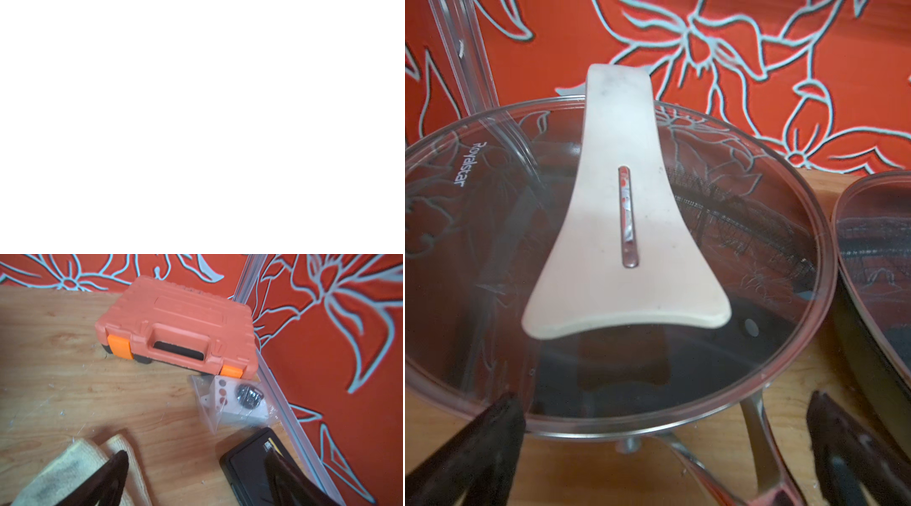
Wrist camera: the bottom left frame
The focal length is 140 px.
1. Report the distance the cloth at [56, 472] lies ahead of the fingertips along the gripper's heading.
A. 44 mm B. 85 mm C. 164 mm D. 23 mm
D.
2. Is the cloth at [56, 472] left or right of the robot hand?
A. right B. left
B.
